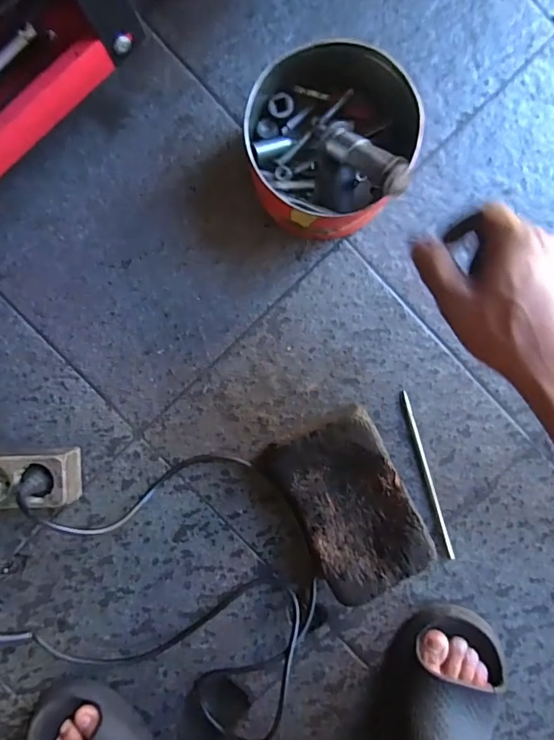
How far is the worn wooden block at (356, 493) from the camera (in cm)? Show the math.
Endpoints: (305, 430), (393, 587)
True size ~ 18.2 cm
Size in pixels = sqrt((393 - 305)**2 + (587 - 430)**2) = 180 px
Focal length ~ 470 px
Distance from the camera = focal length * true size / size in pixels = 470 * 18.2 / 180 = 47.5 cm
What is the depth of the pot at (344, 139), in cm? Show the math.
Endpoints: (333, 39), (333, 239)
True size ~ 18.1 cm
Size in pixels = 239 - 39 = 200 px
Distance from the camera = focal length * true size / size in pixels = 470 * 18.1 / 200 = 42.5 cm
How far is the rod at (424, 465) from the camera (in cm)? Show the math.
Endpoints: (401, 390), (451, 559)
True size ~ 18.9 cm
Size in pixels = sqrt((451 - 401)**2 + (559 - 390)**2) = 176 px
Distance from the camera = focal length * true size / size in pixels = 470 * 18.9 / 176 = 50.5 cm
